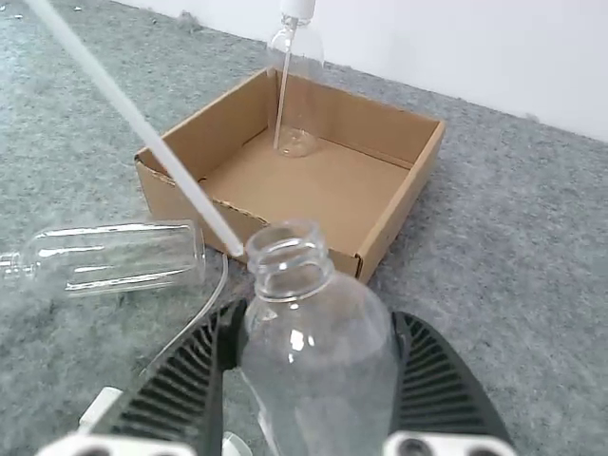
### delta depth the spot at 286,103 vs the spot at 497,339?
From the viewpoint, the spot at 286,103 is farther than the spot at 497,339 by approximately 89 millimetres.

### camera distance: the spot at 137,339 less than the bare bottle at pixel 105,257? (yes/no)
yes

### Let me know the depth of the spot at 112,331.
The image puts the spot at 112,331 at a depth of 243 millimetres.

